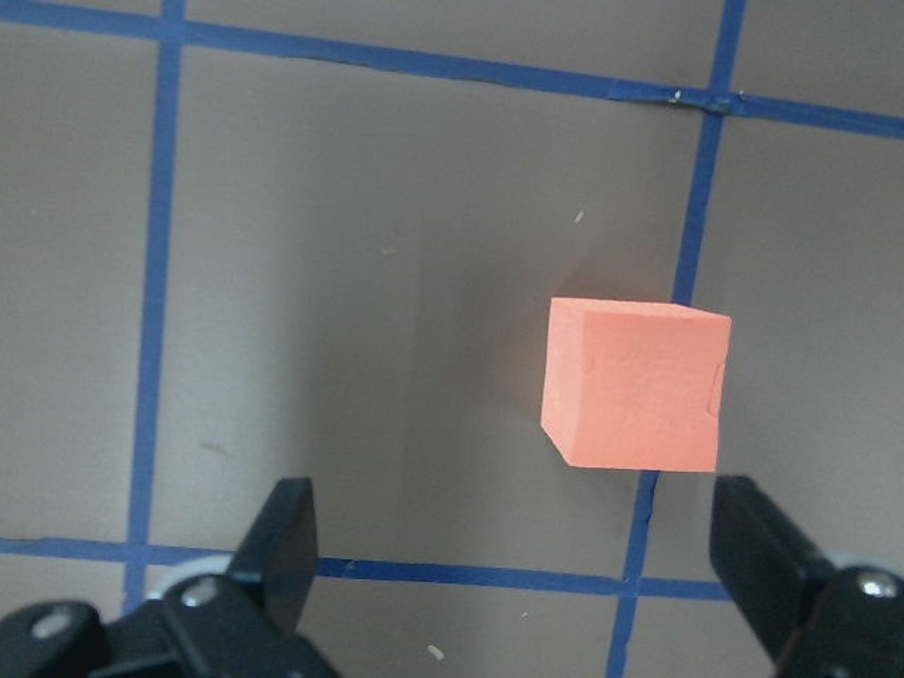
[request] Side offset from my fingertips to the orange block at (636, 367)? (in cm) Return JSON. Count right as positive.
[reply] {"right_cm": 5.3}
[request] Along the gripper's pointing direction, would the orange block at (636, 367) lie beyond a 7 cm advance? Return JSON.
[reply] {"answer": true}
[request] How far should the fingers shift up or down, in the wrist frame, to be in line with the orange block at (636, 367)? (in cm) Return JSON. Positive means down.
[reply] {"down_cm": -0.6}
